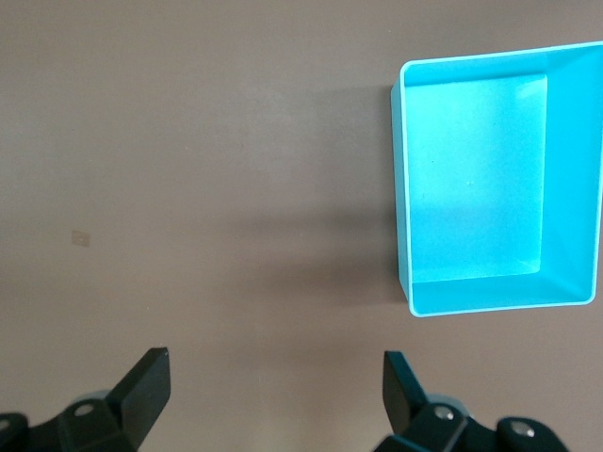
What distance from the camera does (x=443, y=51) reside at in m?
0.51

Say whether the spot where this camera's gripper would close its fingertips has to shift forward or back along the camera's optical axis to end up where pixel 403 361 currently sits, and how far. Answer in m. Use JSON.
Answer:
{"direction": "back", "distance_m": 0.027}

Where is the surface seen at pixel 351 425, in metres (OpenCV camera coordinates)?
(0.083, 0.340, 0.623)

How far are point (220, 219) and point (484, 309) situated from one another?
396 millimetres

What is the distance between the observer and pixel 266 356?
0.60 metres

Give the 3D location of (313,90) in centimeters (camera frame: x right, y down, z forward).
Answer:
(1.4, -19.7, 52.5)

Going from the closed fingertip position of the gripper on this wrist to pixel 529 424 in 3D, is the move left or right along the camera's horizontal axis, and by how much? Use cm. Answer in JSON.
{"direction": "right", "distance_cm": 7.1}

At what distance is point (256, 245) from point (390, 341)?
0.877 feet

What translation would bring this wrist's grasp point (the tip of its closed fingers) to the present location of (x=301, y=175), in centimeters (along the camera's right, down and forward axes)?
(0.7, -13.7, 38.3)

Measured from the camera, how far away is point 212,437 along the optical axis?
2.078 feet

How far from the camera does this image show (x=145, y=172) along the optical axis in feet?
1.81

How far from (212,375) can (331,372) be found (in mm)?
199

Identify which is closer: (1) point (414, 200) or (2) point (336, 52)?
(2) point (336, 52)

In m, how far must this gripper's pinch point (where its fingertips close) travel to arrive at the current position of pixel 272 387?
0.50

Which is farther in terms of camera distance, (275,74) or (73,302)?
(73,302)

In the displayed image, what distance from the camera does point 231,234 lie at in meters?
0.57

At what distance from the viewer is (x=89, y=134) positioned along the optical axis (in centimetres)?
54.3

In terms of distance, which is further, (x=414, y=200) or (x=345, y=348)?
(x=345, y=348)

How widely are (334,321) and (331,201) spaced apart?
0.641 ft

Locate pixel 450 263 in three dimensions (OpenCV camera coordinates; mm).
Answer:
(230, 56, 568)

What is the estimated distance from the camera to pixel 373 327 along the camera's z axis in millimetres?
589

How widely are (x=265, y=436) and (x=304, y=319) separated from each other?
0.754 ft

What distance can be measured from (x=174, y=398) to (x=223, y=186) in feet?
1.23

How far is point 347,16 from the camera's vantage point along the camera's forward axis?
506 millimetres

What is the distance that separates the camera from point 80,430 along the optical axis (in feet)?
0.32
